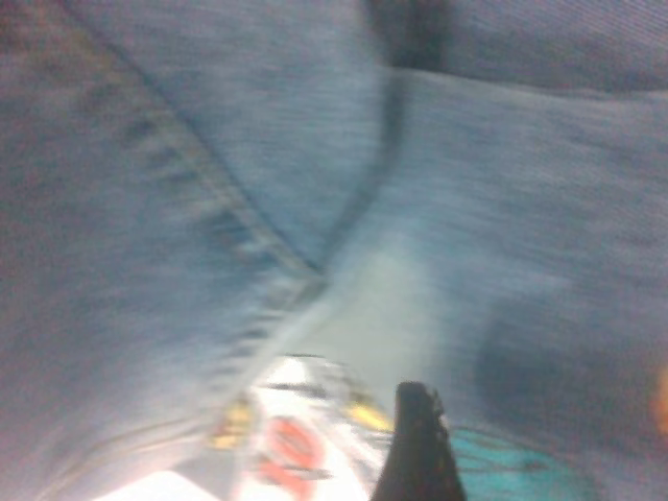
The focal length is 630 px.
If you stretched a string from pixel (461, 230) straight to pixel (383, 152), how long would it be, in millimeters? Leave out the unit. 37
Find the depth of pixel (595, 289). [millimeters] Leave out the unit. 187
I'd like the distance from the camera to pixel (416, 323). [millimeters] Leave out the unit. 219
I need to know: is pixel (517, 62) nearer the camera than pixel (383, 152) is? yes
